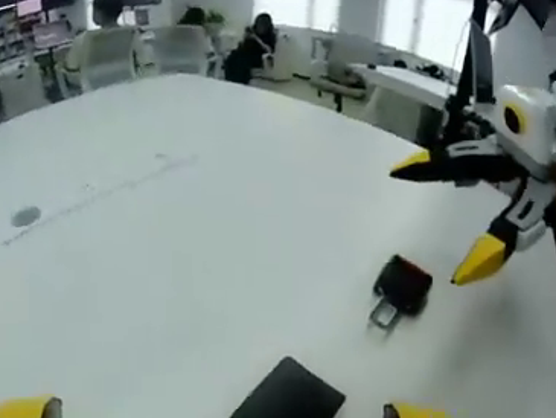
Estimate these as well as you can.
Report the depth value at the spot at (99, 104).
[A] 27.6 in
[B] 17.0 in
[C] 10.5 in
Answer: A
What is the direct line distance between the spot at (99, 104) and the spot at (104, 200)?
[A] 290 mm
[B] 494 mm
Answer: B
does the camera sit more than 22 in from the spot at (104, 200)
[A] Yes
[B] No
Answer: B
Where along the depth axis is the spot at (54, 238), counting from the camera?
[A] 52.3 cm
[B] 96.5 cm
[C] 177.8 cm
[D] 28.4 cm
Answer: D
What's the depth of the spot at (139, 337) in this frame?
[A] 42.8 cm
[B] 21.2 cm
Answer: B
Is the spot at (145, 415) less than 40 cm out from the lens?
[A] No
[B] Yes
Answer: B
